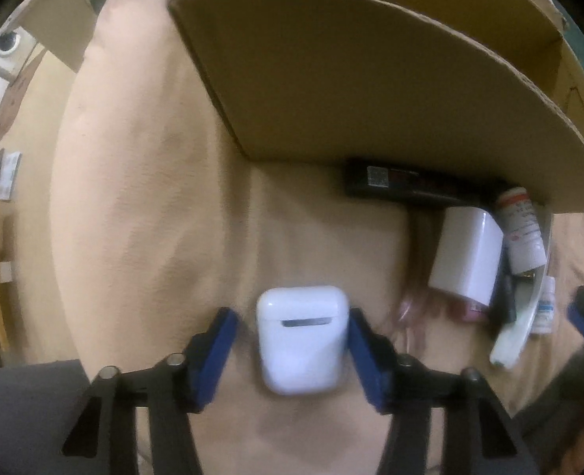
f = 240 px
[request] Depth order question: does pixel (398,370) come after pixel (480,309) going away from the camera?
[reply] Nope.
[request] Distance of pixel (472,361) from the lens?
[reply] 11.9 cm.
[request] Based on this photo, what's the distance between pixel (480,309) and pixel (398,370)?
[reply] 8.2 cm.
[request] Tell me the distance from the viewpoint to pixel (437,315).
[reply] 12.0 cm.
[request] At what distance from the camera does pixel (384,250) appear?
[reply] 12.0 cm.
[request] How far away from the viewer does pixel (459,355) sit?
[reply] 11.9 cm.
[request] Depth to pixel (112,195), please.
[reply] 11.7 cm.
